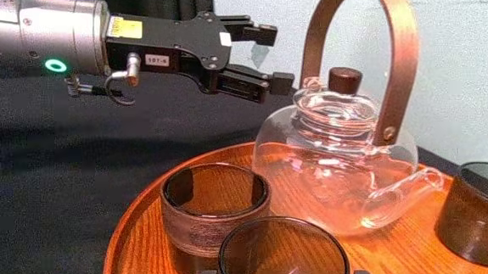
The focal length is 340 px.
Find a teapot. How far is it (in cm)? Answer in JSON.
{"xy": [336, 158], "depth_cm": 24.8}
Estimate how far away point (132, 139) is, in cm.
41.3
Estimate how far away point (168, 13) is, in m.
0.84
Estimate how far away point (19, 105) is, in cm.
48.6
